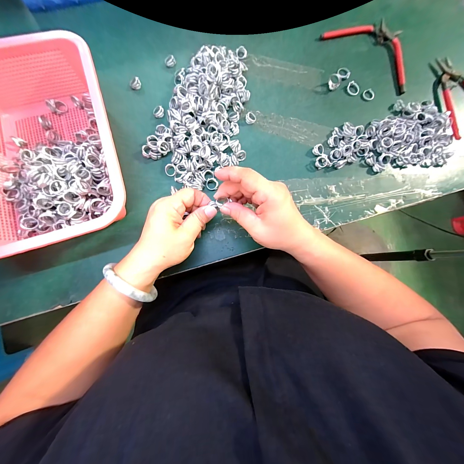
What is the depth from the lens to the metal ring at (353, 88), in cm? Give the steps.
Edge pixels: (353, 80), (353, 96)
True span across the line of sight ~ 2.7 cm
Span in pixels = 96 - 80 = 16 px
Focal length ~ 200 px
Depth = focal length * true span / span in pixels = 200 * 2.7 / 16 = 33.8 cm
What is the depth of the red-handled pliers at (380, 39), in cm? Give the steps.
Edge pixels: (321, 34), (405, 92)
True span across the line of sight ~ 18.4 cm
Span in pixels = sqrt((405 - 321)**2 + (92 - 34)**2) = 102 px
Depth = focal length * true span / span in pixels = 200 * 18.4 / 102 = 36.1 cm
